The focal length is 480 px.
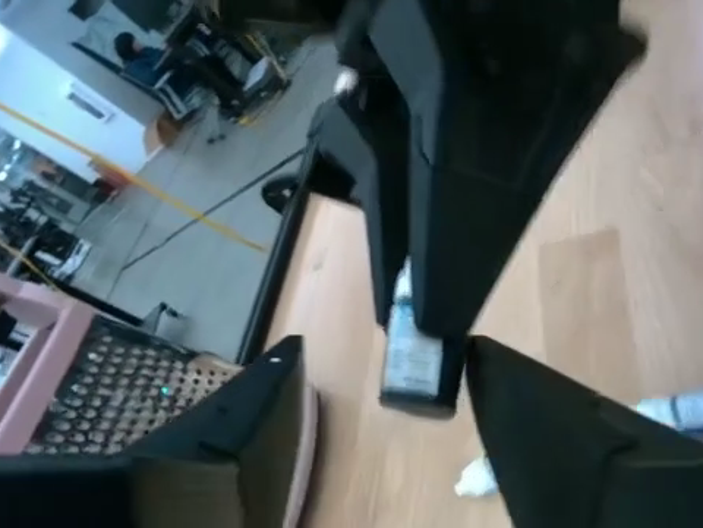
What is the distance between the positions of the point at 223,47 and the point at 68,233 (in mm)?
2358

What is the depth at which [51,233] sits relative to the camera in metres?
4.34

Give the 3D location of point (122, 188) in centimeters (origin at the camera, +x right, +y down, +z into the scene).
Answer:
(-252.6, -83.0, 514.4)

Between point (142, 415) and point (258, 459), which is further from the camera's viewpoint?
point (142, 415)

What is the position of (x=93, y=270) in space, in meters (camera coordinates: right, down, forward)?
(-2.559, 0.065, 4.602)

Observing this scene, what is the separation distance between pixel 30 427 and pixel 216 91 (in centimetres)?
472.7

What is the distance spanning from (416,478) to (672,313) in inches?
6.71

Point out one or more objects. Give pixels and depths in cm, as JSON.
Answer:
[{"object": "small bluish tube", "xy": [694, 411], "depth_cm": 19.8}]

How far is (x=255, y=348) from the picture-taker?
1.632ft

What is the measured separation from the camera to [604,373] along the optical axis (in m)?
0.25

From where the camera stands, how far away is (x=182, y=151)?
5.27 m

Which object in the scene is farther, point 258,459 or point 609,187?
point 609,187

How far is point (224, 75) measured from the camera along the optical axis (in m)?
4.49

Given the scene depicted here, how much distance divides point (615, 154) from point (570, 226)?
57 millimetres

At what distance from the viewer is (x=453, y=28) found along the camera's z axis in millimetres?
104

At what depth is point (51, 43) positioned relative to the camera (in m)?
4.48

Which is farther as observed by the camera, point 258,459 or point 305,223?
point 305,223

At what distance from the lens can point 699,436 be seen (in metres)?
0.20
